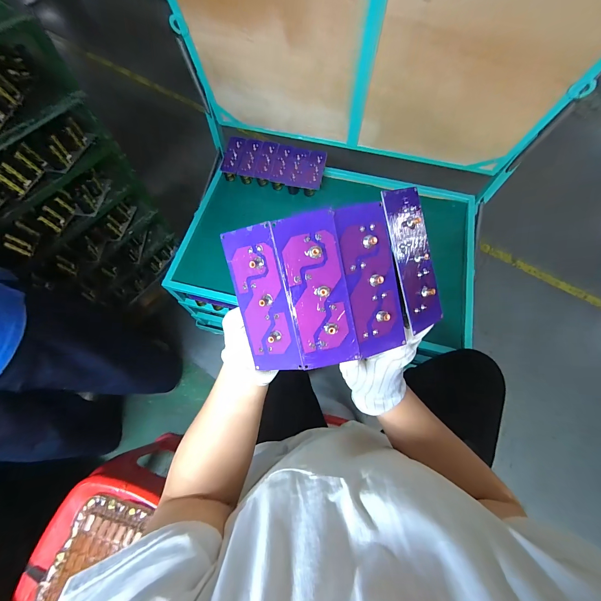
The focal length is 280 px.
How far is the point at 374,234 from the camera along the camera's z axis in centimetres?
25.7

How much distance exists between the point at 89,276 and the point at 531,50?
1.219 meters

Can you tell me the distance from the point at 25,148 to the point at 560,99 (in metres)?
1.151

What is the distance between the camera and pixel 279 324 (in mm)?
266

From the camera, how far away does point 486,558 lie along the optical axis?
19.3 cm

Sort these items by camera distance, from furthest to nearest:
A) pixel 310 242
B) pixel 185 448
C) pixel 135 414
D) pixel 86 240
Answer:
pixel 135 414, pixel 86 240, pixel 185 448, pixel 310 242

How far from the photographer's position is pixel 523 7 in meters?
0.475

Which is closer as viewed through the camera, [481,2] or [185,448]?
[185,448]

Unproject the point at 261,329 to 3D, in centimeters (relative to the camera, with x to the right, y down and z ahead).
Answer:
(-3.8, 2.8, 27.4)

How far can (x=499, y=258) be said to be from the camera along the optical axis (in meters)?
1.415

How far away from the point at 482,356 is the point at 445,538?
1.705 feet

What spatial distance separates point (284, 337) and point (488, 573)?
0.705ft

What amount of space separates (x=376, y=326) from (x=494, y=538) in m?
0.177

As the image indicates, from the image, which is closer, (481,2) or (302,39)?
(481,2)

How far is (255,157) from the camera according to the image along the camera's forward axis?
924 millimetres

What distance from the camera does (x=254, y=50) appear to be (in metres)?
0.643

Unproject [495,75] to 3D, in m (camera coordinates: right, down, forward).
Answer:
(0.399, -0.460, 0.579)

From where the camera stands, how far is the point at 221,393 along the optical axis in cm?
34.2

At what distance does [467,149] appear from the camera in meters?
0.767

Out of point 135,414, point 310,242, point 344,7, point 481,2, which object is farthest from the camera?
point 135,414

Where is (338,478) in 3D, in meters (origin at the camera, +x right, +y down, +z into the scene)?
(0.033, 0.151, 0.241)

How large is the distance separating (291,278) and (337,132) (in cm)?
74.5

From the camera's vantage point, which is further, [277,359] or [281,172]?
[281,172]
